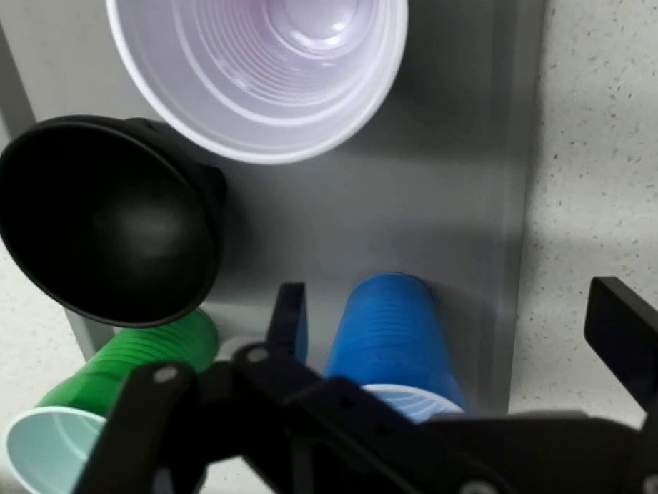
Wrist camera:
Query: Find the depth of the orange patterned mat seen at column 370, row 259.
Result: I'd need a view that shows the orange patterned mat, and this one doesn't.
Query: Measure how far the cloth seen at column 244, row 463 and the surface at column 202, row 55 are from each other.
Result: I can't see the cloth here.
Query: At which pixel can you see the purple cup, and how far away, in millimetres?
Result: column 259, row 71, 232 mm
